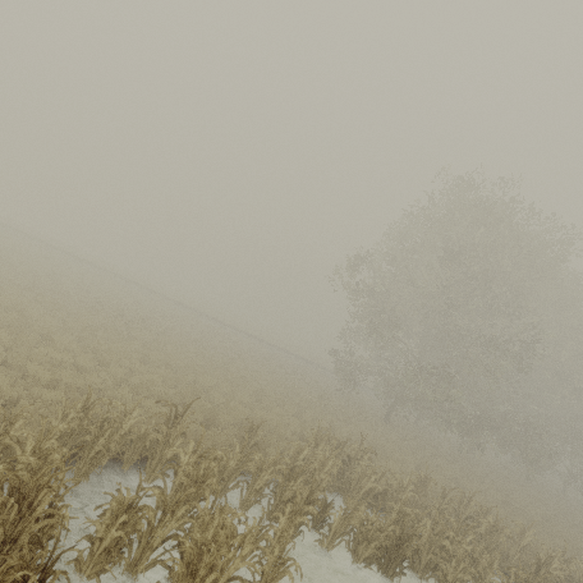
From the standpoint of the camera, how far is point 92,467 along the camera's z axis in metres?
7.90

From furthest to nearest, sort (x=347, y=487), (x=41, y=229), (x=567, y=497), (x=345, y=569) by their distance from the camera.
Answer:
1. (x=41, y=229)
2. (x=567, y=497)
3. (x=347, y=487)
4. (x=345, y=569)

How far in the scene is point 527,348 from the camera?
22549 mm

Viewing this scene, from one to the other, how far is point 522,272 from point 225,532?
2591 cm

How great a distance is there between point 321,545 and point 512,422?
2335cm

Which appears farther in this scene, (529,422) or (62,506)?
(529,422)

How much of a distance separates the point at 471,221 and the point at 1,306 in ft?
78.1

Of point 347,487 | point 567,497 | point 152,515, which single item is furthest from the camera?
point 567,497

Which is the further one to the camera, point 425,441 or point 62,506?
point 425,441

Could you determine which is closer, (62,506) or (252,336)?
(62,506)

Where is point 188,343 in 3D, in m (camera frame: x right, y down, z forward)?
(-6.38, 3.26, 25.00)

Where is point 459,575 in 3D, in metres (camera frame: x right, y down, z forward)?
(4.03, 6.87, 9.75)

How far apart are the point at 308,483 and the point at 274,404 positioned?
7.57m

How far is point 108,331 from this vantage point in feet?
58.0

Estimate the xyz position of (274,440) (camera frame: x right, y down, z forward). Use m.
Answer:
(-0.60, 5.08, 13.68)

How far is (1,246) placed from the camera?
27.8m

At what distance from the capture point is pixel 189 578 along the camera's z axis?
16.3ft

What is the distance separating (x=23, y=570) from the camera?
4262 mm
